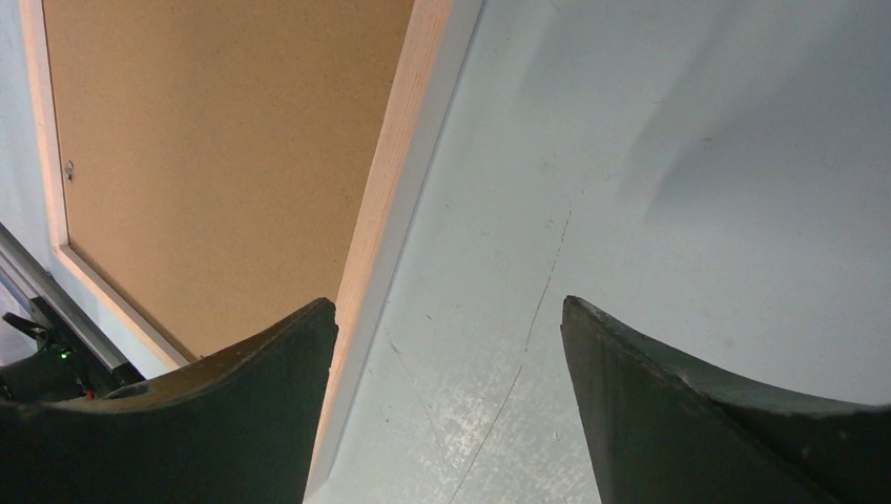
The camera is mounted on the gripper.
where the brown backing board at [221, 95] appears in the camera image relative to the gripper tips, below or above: above
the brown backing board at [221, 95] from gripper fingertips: 19.4 cm
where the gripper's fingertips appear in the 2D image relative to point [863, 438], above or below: above
